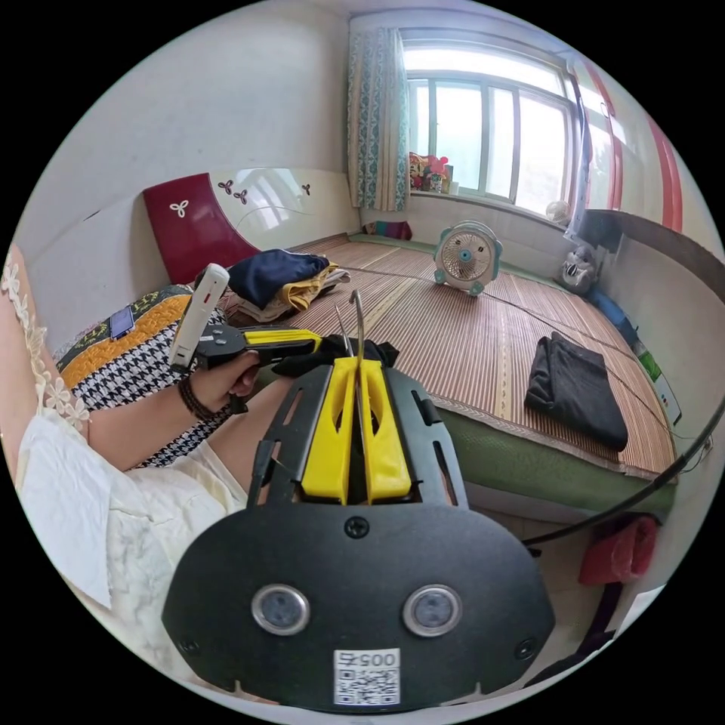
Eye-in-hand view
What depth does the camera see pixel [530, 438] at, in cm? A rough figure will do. That's 45 centimeters.
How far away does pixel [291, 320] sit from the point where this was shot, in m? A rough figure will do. About 0.86 meters.
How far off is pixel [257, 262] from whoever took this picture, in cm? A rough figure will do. Somewhere near 80 centimeters.
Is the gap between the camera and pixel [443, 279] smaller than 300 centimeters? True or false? True.
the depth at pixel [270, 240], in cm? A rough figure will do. 136 centimeters.
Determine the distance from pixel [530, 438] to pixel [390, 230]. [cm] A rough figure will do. Roughly 264 centimeters.
